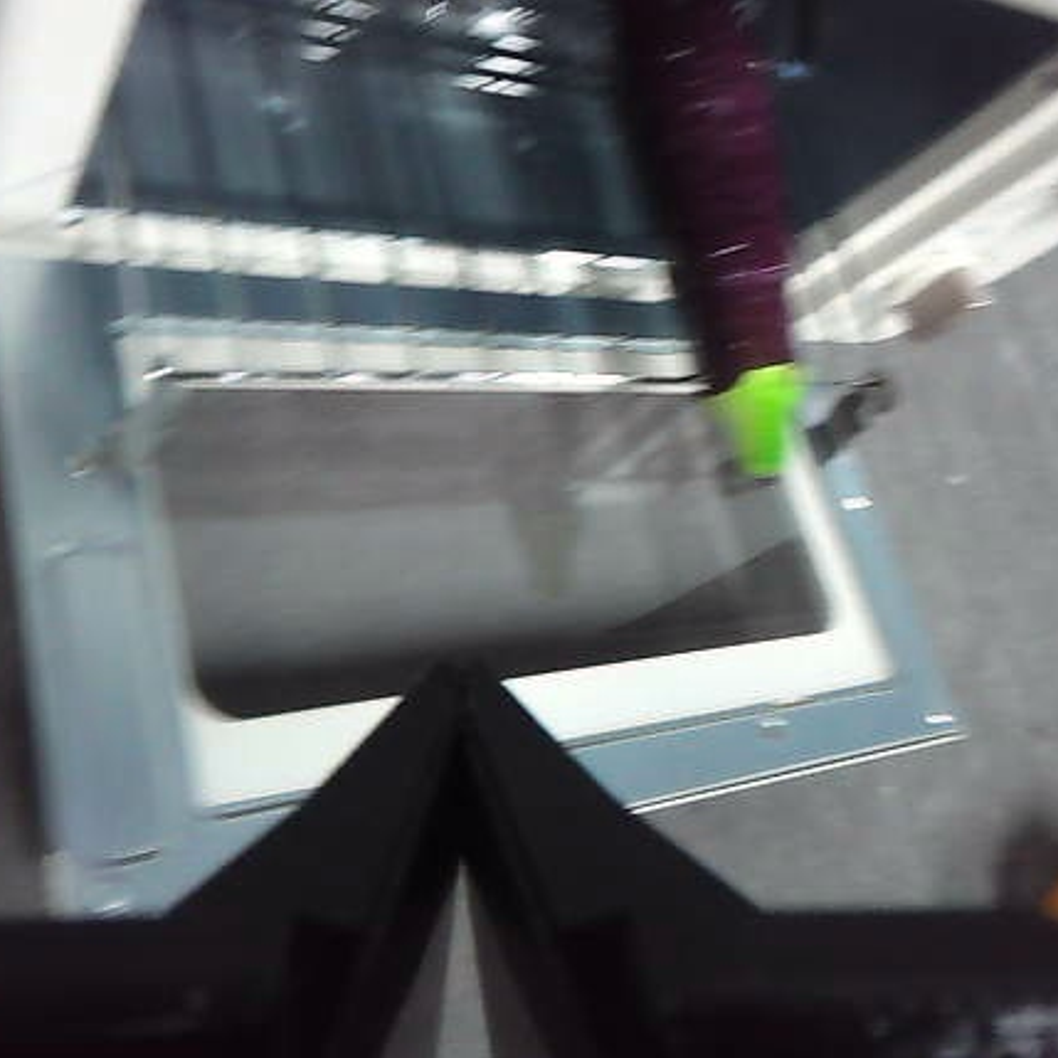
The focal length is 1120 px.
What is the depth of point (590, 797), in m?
0.095
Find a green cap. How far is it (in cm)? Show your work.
Pixel: (753, 410)
Edges: (748, 371), (785, 454)
Span in the image = √((785 − 748)² + (454 − 371)²) = 91 px
Physical span ≈ 2.6 cm
Distance from the camera = focal length × physical span ÷ span in the image = 1120 × 2.6 ÷ 91 = 32.0 cm
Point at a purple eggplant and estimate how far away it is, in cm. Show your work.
Pixel: (699, 99)
Edges: (647, 173), (775, 145)
Span in the image = √((775 − 647)² + (173 − 145)²) = 131 px
Physical span ≈ 3.7 cm
Distance from the camera = focal length × physical span ÷ span in the image = 1120 × 3.7 ÷ 131 = 31.6 cm
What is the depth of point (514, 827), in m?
0.090
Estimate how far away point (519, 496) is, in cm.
38.5
